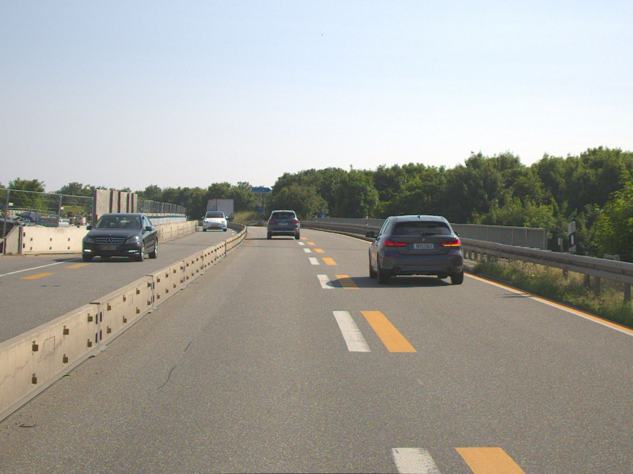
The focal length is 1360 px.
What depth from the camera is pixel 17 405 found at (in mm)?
9752

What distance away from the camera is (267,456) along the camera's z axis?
8665mm

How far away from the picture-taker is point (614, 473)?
26.9ft

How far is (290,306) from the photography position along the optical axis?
851 inches

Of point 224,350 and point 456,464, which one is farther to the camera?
point 224,350

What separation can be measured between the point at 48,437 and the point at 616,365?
265 inches

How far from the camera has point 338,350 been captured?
49.2ft

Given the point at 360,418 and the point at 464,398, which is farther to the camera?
the point at 464,398

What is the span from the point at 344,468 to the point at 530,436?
5.95 feet

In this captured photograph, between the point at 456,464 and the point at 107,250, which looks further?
the point at 107,250

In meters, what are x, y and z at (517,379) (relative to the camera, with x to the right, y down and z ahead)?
(1.88, 1.32, 12.68)

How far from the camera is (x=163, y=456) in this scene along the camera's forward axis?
8.59 metres

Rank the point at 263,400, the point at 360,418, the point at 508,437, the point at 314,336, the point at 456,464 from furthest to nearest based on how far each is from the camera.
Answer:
1. the point at 314,336
2. the point at 263,400
3. the point at 360,418
4. the point at 508,437
5. the point at 456,464

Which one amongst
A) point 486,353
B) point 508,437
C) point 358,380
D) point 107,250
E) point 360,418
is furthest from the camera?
point 107,250

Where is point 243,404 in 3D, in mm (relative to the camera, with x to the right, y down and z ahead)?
(-585, 1337, 10899)

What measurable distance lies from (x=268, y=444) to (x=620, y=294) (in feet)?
50.9

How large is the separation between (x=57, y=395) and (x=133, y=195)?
45.8 metres

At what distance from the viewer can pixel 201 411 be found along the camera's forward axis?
34.5ft

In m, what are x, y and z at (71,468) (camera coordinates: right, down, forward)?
(-1.47, 1.38, 8.12)

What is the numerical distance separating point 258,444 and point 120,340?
663cm

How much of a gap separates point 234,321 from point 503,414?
865 cm

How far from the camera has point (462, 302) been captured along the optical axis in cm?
2285

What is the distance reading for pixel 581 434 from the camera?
9.55 meters
